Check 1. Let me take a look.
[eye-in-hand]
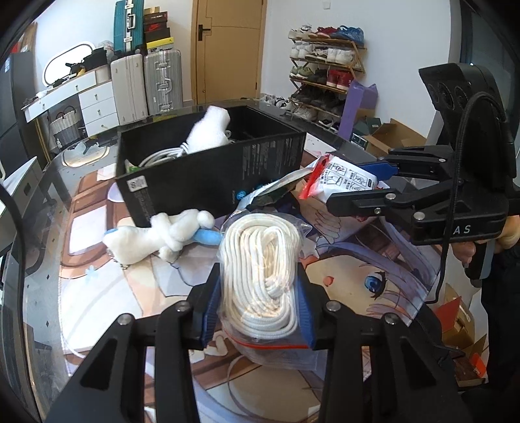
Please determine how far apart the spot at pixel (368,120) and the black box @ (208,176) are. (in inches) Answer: Around 56.7 inches
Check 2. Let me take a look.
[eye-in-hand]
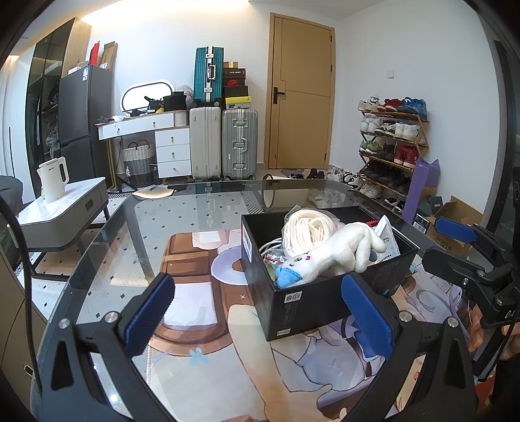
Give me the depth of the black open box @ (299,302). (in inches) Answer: Around 5.5 inches
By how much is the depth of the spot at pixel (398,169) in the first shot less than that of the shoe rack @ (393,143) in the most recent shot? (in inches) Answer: 48.2 inches
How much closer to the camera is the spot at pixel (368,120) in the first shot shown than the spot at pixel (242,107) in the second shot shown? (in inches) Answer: 24.6 inches
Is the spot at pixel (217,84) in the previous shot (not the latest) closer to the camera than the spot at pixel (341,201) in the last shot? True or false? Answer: False
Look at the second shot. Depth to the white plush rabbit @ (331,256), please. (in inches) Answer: Around 5.6 inches
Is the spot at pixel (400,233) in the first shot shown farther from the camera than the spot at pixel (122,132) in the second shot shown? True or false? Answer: False
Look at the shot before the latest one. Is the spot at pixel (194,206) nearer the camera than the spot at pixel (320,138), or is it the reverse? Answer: The spot at pixel (194,206)
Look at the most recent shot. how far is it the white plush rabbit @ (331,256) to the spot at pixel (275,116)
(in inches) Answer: Around 95.9 inches
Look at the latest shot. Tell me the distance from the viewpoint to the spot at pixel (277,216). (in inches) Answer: Around 9.3 inches
